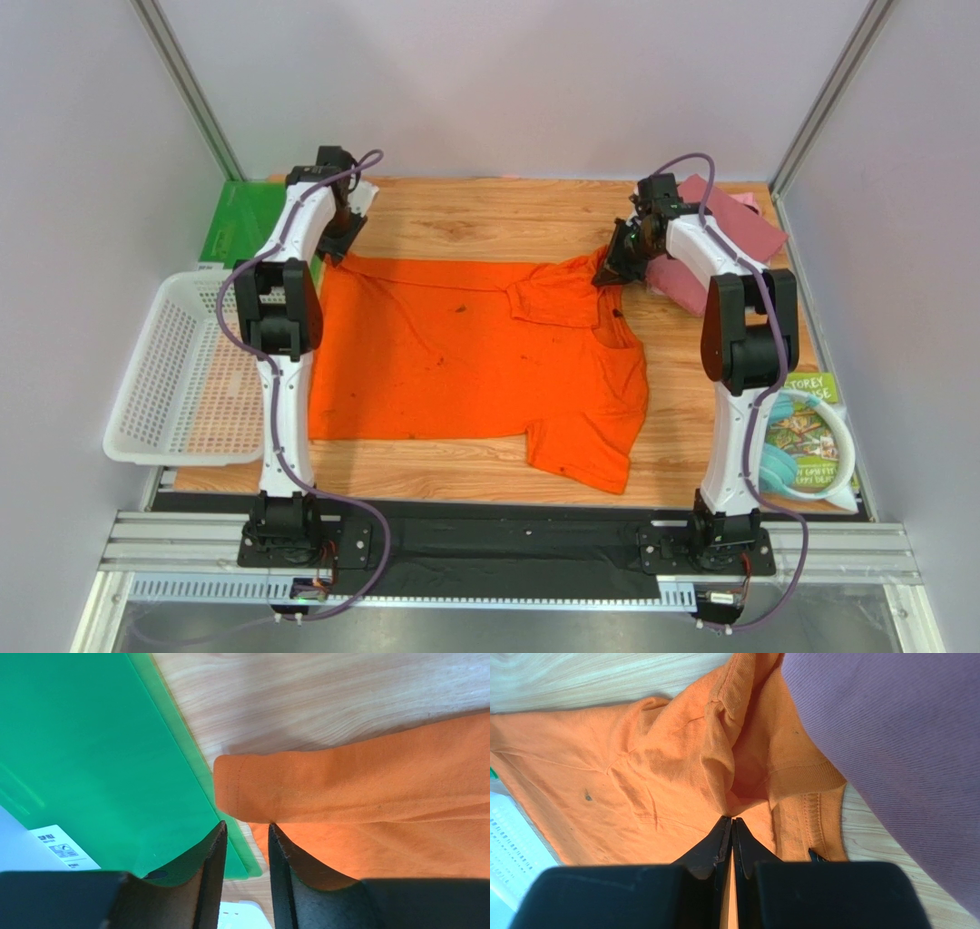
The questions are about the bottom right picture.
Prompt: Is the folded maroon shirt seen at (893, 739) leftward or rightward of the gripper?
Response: right

